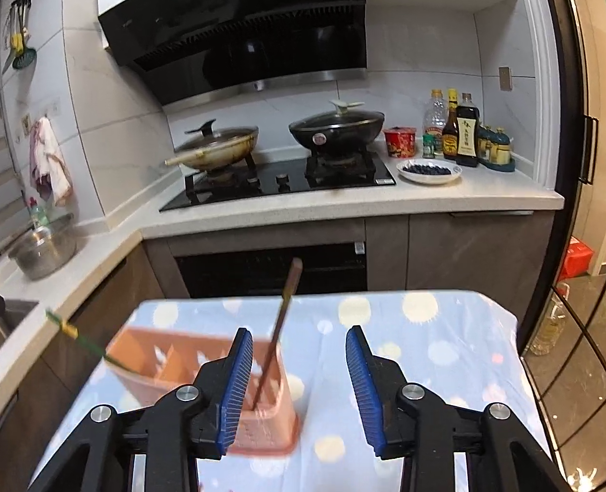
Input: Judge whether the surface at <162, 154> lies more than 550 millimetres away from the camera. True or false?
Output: true
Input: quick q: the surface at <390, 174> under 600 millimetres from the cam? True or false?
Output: false
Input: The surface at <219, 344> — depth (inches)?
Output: 10.6 inches
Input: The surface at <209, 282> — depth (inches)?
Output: 36.8 inches
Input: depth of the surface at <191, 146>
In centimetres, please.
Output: 93.7 centimetres
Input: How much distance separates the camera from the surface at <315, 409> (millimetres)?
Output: 331 millimetres
